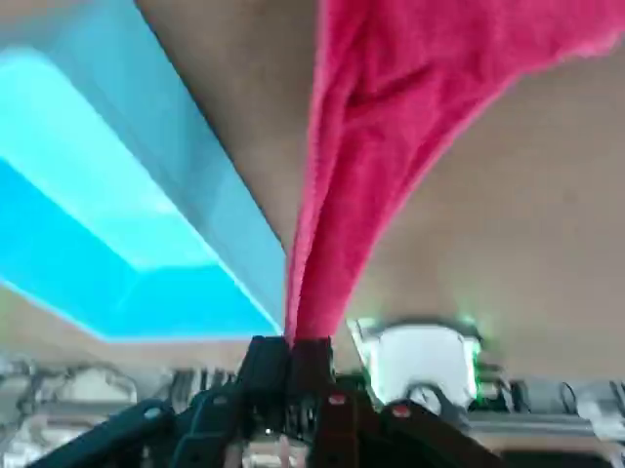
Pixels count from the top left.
1. What is the depth value of the surface at (x=426, y=110)? In cm, please. A rough figure will do.
26 cm
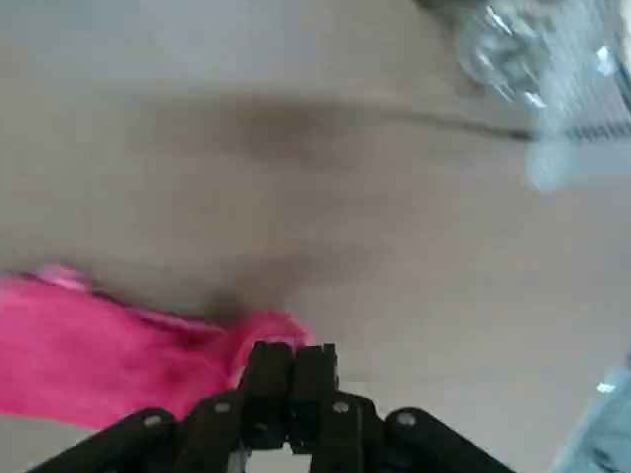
2. What is the depth value of the surface at (x=12, y=181)? In cm, please. A rough figure will do.
22 cm
